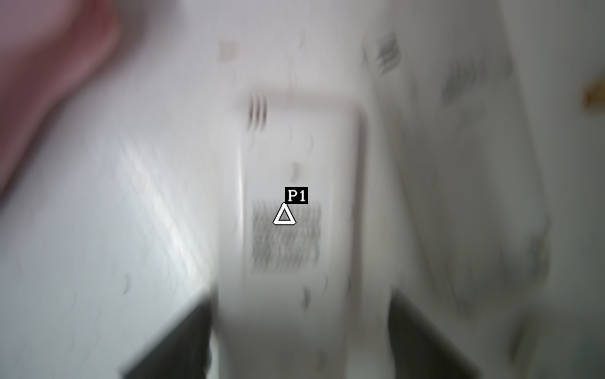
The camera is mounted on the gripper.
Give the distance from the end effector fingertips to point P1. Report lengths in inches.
1.7 inches

